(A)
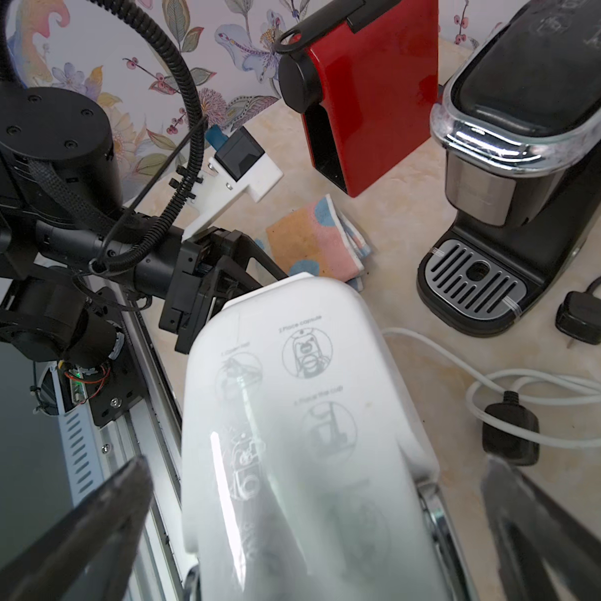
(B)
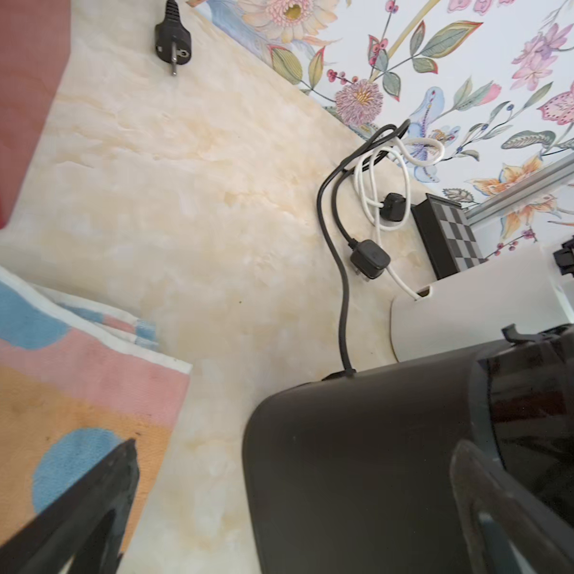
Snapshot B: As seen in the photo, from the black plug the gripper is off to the right.
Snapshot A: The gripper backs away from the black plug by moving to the left.
